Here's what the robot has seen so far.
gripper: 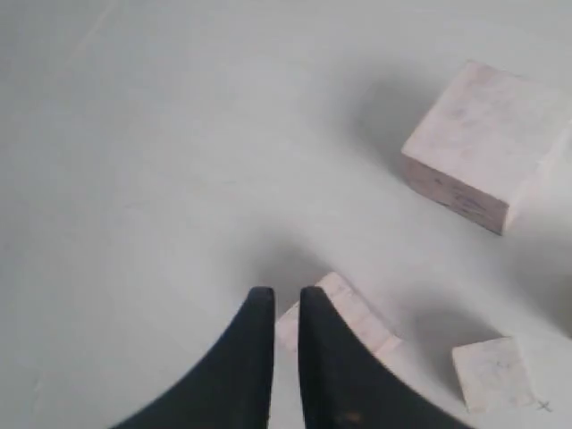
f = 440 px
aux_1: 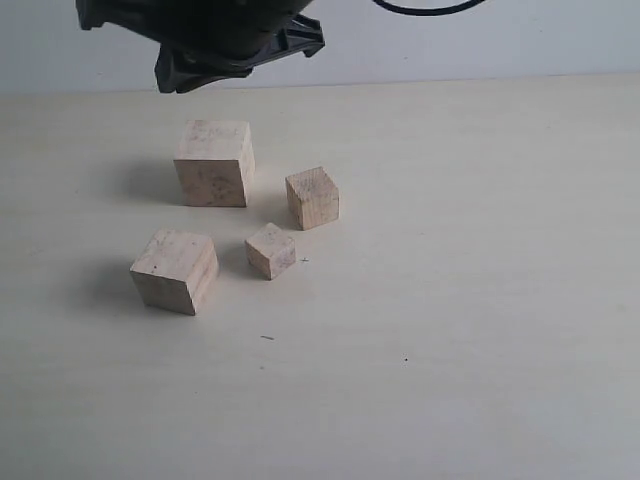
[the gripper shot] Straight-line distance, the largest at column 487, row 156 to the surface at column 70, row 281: 416 millimetres.
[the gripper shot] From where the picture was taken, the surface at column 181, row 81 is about 501 millimetres away.
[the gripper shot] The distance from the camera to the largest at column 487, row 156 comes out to 283 millimetres.
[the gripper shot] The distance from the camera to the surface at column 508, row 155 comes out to 278 millimetres.
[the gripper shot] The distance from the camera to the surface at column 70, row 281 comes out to 467 millimetres.
